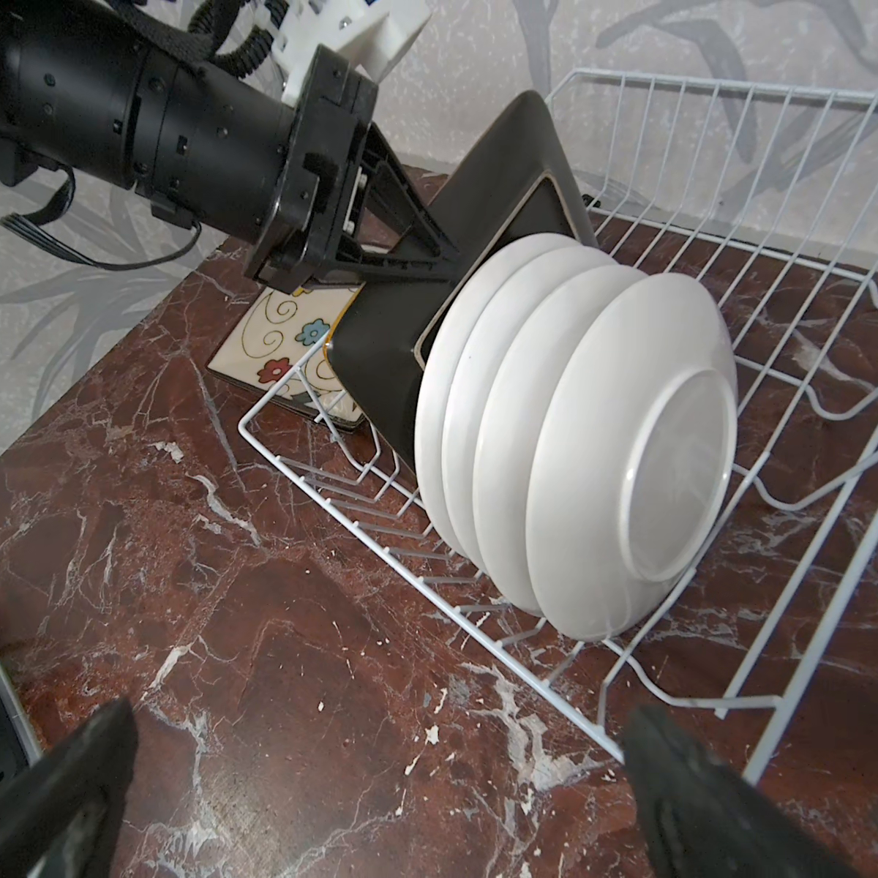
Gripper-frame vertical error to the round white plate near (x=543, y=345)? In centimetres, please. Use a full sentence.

The TCP, moving up or down in the gripper's own frame to center on the round white plate near (x=543, y=345), needs to go 2.2 centimetres up.

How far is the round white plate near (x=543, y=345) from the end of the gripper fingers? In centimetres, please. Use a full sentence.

Distance from the claw tips to the round white plate near (x=543, y=345) is estimated at 18.4 centimetres.

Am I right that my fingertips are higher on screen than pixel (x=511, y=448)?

No.

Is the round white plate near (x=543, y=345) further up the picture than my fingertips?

Yes.

